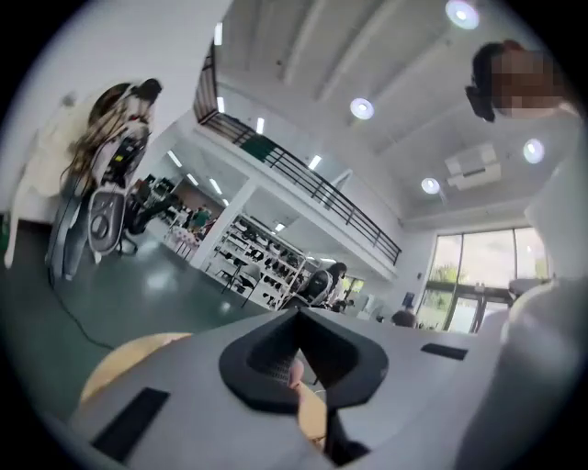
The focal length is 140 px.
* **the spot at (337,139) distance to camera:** 397 centimetres.
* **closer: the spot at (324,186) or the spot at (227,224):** The spot at (227,224).
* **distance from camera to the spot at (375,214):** 439 centimetres.
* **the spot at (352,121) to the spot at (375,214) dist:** 330 centimetres.
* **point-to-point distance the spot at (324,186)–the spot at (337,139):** 175 centimetres.
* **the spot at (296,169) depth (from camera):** 385 centimetres.
